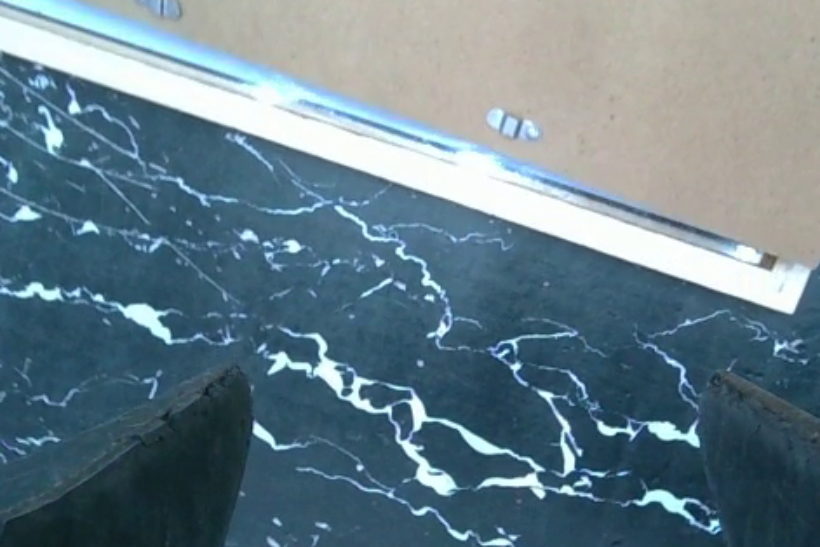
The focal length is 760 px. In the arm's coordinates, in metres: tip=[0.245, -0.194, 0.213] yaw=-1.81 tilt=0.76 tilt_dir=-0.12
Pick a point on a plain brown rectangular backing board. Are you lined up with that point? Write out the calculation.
Plain brown rectangular backing board: pixel (711, 14)
Where the gripper would land if lowered straight down: (525, 276)
Gap right in the image ≈ 0.067 m
Gap up in the image ≈ 0.099 m
Image right, in the arm's axes = (cos(yaw), sin(yaw)) = (cos(-1.81), sin(-1.81)) = (-0.237, -0.972)
Image up, in the arm's axes = (-sin(yaw), cos(yaw)) = (0.972, -0.237)
Move = gap right × image right + gap up × image up = 0.067 × (-0.237, -0.972) + 0.099 × (0.972, -0.237) = (0.080, -0.089) m
New position = tip + move = (0.245, -0.194) + (0.080, -0.089) = (0.325, -0.283) m
Distance to move = √(0.080² + (-0.089)²) = 0.120 m
Lined up (within 0.02 m)? 0.120 ≥ 0.02, so no
